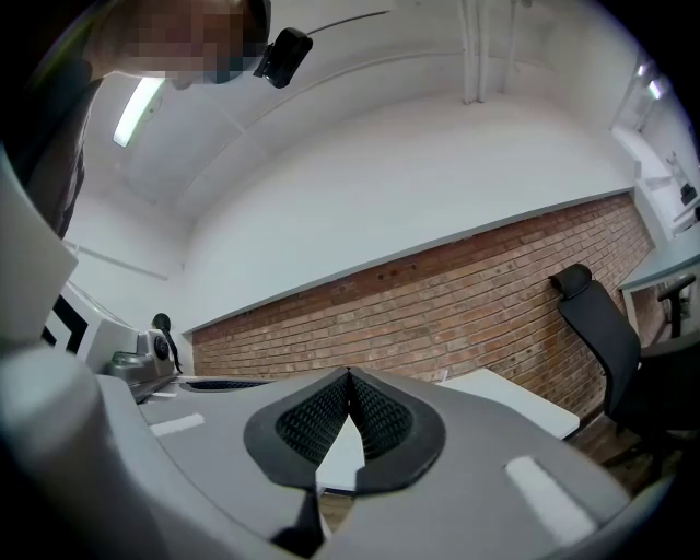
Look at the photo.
From the viewpoint of this photo, the surface at (478, 275) is seventy-four centimetres away.
The distance from the camera to the surface at (208, 300) is one hundred twenty-six centimetres.
From the lens, the surface at (220, 279) is about one hundred twenty-six centimetres away.
When the surface at (206, 241) and the surface at (316, 323) are compared by distance to the camera, the closer is the surface at (316, 323).
The estimated depth of the surface at (287, 372) from the camera is ninety-six centimetres.
Looking through the camera, the surface at (295, 201) is about one hundred fourteen centimetres away.
A string stretched from the surface at (220, 279) to the surface at (208, 300) would measure twenty-six centimetres.
